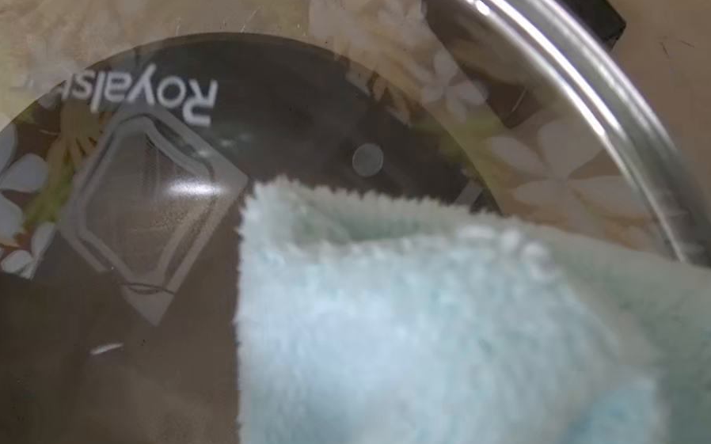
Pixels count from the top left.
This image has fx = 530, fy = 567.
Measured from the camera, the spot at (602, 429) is 6.2 cm away.
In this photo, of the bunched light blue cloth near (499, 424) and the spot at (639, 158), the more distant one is the spot at (639, 158).
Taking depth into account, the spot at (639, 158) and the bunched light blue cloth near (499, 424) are 10.3 cm apart.
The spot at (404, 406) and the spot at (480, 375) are 0.9 cm apart.
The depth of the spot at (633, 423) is 6.3 cm.
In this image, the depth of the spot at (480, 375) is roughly 5.7 cm.
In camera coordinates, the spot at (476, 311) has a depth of 5.8 cm.
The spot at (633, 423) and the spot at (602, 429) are 0.4 cm apart.
